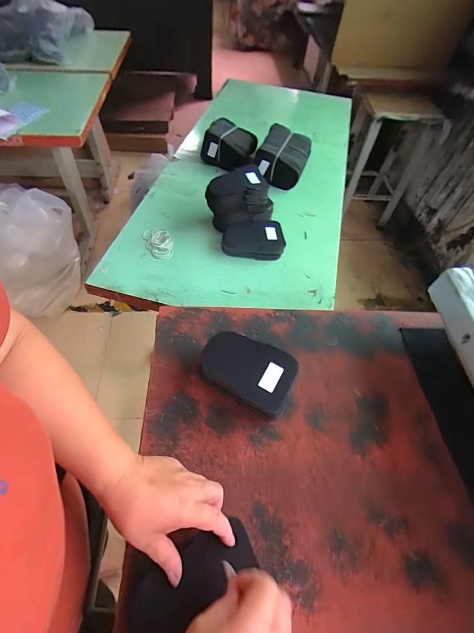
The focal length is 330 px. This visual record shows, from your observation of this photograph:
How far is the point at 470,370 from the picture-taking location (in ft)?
1.514

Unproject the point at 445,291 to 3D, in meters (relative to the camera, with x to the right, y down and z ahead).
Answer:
(0.311, -0.040, 0.502)

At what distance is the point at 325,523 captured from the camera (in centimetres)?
42.2

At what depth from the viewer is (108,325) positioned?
4.880 feet

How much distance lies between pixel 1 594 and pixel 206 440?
10.91 inches

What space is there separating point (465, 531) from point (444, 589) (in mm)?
70

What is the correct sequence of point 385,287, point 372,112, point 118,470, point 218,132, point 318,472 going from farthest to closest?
point 385,287
point 372,112
point 218,132
point 318,472
point 118,470

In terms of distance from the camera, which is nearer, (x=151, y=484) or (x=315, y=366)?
(x=151, y=484)

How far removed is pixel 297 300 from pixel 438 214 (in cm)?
135.0

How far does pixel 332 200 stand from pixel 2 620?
96.0cm

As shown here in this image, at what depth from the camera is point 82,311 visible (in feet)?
4.939

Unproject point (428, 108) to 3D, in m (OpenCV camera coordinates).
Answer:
(0.849, -0.929, 1.447)

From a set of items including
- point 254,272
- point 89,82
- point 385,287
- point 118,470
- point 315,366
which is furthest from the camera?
point 385,287

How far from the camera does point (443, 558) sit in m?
0.408

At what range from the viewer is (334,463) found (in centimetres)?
46.2

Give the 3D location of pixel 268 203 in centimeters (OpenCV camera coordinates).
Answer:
(7.1, -26.5, 75.0)

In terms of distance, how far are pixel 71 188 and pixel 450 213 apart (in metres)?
1.816

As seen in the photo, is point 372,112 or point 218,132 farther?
point 372,112

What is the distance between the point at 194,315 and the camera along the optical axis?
0.567 m

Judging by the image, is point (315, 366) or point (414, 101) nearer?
point (315, 366)

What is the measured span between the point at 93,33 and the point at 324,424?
195.5 cm

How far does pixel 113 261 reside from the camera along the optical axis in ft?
2.356

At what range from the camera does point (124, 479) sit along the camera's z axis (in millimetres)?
340
